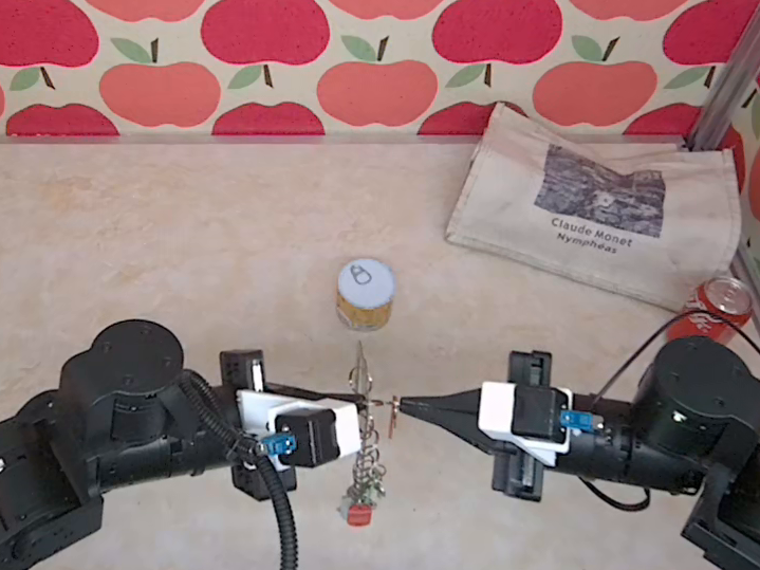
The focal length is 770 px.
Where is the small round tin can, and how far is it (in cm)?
(366, 288), 99.5 cm
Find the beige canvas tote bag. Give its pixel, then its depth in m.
(652, 220), 1.019 m
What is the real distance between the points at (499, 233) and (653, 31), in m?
0.384
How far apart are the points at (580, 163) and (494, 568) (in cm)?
57.8
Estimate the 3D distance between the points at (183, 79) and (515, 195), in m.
0.530
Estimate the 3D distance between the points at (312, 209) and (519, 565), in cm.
54.3
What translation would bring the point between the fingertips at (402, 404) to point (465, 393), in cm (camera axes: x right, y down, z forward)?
4.3, -1.3, -2.0
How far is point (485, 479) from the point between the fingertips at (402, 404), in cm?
8.2
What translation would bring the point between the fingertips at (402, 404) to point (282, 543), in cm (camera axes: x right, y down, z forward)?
-8.8, 4.3, -14.2
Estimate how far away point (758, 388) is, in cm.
46.4
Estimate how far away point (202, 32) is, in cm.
113.9
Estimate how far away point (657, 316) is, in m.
1.032
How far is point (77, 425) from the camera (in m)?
0.464
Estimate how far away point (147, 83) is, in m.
1.208
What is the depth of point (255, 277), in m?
1.075
